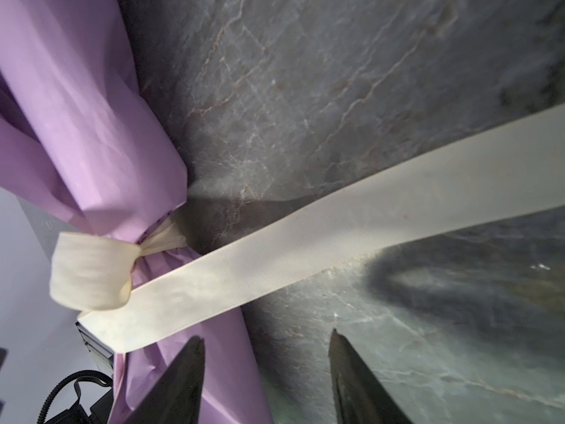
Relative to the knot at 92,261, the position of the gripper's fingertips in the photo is lower.
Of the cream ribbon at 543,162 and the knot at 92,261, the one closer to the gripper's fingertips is the knot.
